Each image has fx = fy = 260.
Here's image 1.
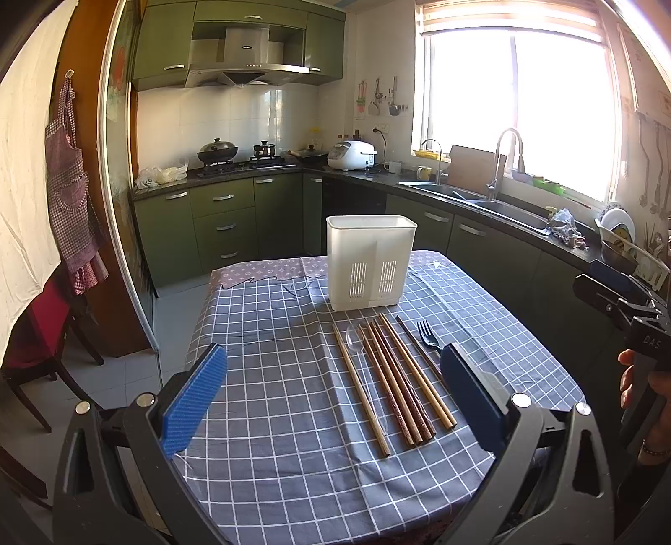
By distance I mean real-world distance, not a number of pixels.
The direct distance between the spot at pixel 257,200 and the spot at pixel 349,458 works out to 1.82m.
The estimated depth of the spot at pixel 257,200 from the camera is 1.79m.
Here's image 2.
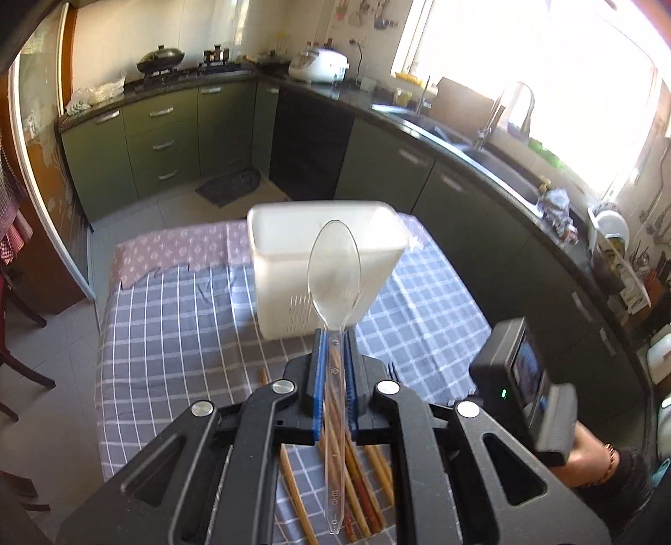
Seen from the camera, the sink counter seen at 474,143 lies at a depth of 0.95m.
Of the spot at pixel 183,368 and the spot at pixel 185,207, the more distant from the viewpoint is the spot at pixel 185,207.
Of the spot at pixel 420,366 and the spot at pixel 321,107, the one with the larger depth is the spot at pixel 321,107.
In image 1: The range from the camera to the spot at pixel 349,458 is 0.23m.
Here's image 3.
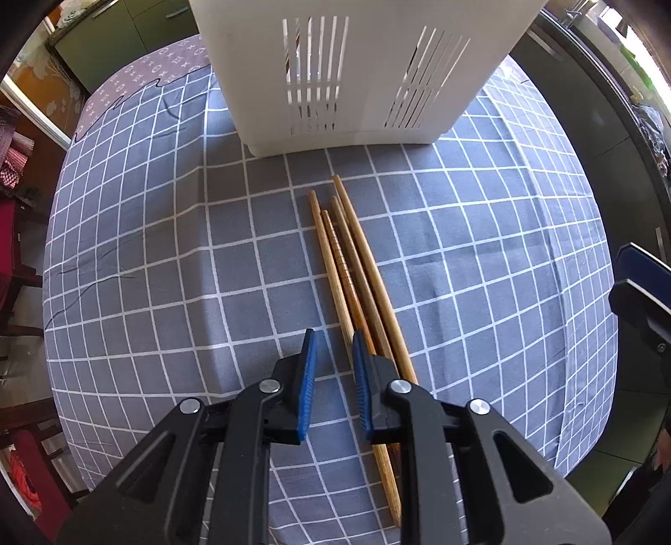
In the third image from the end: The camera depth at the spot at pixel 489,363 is 0.34m.
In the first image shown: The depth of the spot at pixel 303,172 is 1.88m.
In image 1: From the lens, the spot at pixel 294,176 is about 1.87m away.
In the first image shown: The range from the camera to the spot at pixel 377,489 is 0.19m.
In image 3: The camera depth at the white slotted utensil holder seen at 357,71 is 0.09m.
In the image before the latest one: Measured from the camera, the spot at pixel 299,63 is 1.07m away.
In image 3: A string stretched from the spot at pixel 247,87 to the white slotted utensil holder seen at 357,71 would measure 0.05m.
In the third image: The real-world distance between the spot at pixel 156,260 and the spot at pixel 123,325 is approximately 0.05m.
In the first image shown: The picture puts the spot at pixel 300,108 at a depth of 2.13m.
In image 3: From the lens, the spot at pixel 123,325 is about 0.13m away.
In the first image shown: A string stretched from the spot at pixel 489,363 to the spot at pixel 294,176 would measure 1.85m.
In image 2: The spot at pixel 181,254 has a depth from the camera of 0.36m.
